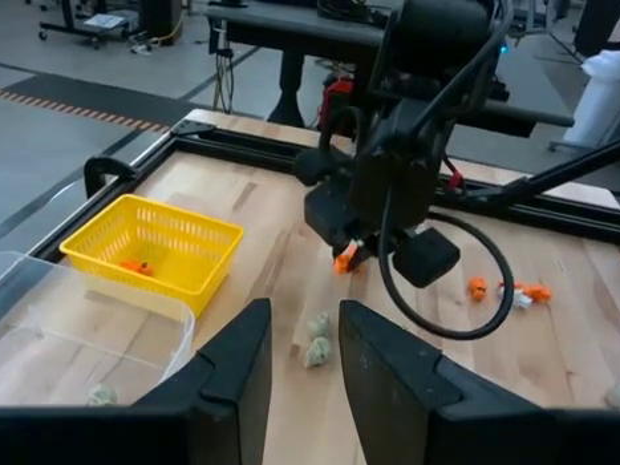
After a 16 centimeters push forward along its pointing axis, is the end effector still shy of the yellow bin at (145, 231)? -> yep
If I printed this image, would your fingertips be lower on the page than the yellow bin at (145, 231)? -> yep
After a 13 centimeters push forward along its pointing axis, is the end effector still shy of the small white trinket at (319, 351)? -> yep
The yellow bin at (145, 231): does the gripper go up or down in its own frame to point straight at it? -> down
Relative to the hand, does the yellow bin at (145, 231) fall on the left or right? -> left
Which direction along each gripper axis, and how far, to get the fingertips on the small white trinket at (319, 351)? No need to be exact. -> 4 centimeters right / 17 centimeters down / 24 centimeters forward
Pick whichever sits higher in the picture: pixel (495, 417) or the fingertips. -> the fingertips
